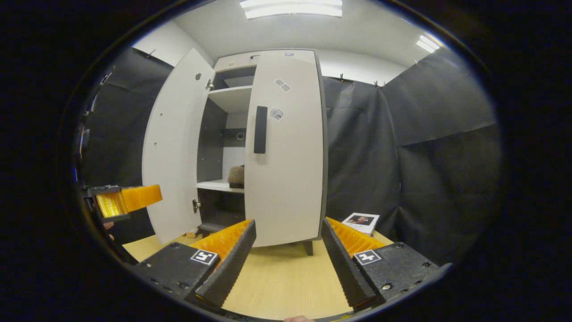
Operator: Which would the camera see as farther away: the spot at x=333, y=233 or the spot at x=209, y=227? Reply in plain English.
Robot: Of the pair the spot at x=333, y=233 and the spot at x=209, y=227, the one farther out is the spot at x=209, y=227.
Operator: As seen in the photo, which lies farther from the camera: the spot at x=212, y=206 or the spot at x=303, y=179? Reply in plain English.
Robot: Of the spot at x=212, y=206 and the spot at x=303, y=179, the more distant from the viewpoint is the spot at x=212, y=206.
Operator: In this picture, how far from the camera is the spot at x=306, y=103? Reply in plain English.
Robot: Seen from the camera, the spot at x=306, y=103 lies at a depth of 467 millimetres.
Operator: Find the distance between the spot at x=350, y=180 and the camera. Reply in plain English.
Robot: The spot at x=350, y=180 has a depth from the camera of 996 millimetres.
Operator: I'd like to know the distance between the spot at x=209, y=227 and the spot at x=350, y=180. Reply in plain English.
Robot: The Euclidean distance from the spot at x=209, y=227 to the spot at x=350, y=180 measures 966 millimetres.
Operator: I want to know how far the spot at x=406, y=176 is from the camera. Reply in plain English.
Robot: The camera is separated from the spot at x=406, y=176 by 820 millimetres.
